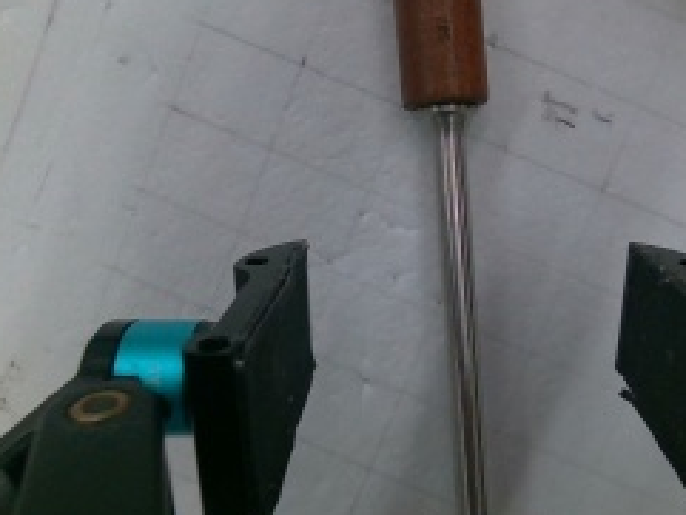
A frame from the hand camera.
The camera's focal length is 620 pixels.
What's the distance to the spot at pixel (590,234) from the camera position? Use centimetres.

Approximately 13.0 cm.

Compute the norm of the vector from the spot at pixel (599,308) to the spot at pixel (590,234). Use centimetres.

Approximately 1.7 cm.

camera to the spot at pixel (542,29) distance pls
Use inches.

Approximately 5.0 in.

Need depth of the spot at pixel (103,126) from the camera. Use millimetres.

Approximately 143 mm.

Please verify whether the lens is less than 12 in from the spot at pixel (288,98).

Yes.

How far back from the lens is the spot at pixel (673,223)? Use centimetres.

Approximately 12.7 cm.

